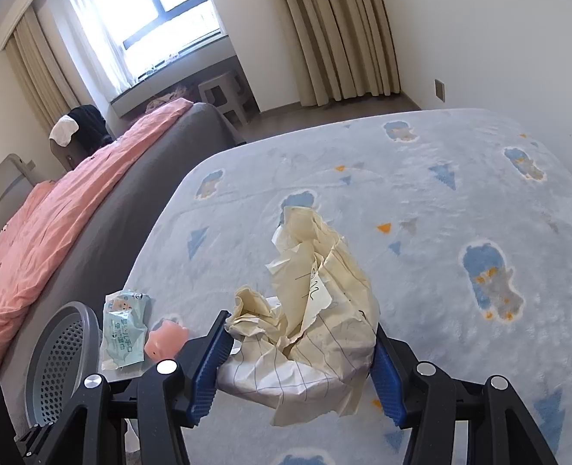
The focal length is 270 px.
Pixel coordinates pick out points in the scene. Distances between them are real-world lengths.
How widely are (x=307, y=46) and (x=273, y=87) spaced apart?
455 mm

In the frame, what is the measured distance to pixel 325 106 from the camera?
174.1cm

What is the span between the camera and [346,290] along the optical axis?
0.334ft

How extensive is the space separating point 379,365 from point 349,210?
0.234 meters

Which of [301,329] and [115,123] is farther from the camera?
[115,123]

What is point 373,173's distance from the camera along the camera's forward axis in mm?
336

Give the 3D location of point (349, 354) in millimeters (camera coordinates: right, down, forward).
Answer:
(23, 44, 87)

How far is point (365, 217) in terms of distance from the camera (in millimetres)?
284

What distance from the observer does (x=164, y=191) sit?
74.7cm

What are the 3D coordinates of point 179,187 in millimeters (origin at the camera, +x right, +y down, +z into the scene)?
(-216, -92, 505)

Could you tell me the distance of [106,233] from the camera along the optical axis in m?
0.541

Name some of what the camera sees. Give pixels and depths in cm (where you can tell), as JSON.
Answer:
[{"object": "salmon-pink quilt", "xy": [59, 228]}, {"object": "grey bed", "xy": [141, 202], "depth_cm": 65.4}]

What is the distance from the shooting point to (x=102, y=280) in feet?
1.643

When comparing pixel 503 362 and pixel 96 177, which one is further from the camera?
pixel 96 177

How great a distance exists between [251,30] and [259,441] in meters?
2.045

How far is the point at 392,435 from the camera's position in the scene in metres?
0.132

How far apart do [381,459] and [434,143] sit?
400 mm

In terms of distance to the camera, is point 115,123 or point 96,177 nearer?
point 96,177
